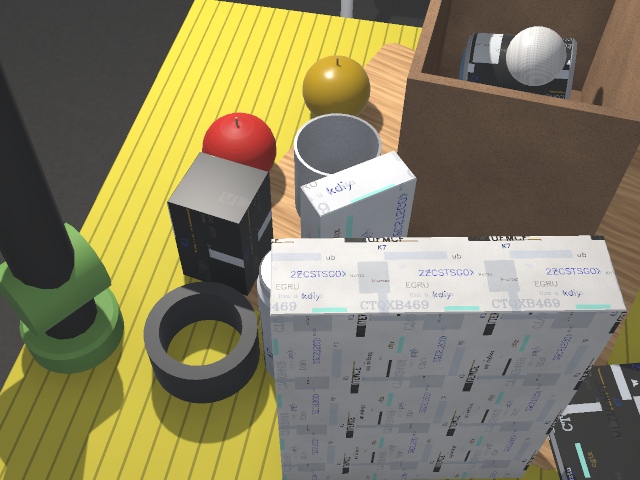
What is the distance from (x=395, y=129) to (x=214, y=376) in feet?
1.322

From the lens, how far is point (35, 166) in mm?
538

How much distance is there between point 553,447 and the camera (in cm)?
67.4

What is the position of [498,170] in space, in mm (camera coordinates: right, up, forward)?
(165, 64, 698)

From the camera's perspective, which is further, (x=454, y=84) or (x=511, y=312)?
(x=454, y=84)

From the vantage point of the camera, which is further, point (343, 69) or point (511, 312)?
point (343, 69)

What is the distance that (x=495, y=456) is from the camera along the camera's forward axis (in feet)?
2.023

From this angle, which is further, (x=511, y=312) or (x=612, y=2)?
(x=612, y=2)

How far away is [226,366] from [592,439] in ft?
1.072

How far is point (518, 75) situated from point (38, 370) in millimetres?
540

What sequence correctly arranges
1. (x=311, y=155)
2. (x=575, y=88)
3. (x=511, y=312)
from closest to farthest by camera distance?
(x=511, y=312)
(x=311, y=155)
(x=575, y=88)

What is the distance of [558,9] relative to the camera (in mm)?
877

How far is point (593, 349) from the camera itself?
476 millimetres

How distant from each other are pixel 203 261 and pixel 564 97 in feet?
1.321

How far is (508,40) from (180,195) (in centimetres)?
37.5

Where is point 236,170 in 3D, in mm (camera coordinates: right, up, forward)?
(-79, 66, 713)

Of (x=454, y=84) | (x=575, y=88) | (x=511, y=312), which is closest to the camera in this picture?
(x=511, y=312)

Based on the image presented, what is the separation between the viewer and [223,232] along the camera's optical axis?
69.4cm

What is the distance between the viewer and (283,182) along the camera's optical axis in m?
0.862

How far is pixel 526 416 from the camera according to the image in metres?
0.555

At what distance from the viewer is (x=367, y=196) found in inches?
23.62

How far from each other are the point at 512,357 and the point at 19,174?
0.354 metres

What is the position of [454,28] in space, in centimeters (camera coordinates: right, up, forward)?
(16.6, 26.1, 93.4)
